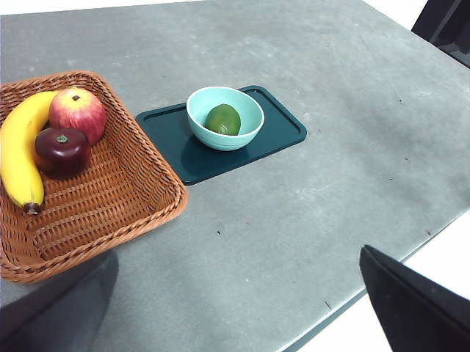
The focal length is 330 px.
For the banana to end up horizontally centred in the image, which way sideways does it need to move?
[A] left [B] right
B
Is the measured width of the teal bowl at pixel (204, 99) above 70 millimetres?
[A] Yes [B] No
A
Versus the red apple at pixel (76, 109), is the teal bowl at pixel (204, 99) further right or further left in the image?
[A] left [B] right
B
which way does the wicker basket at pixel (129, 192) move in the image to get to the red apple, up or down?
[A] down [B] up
B
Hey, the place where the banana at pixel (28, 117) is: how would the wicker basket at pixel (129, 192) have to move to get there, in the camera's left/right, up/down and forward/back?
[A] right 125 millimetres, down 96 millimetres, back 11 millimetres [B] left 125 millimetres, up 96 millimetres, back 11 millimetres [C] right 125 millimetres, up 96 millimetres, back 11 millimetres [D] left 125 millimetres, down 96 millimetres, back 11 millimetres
B
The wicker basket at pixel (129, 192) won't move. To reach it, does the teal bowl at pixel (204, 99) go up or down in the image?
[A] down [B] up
A
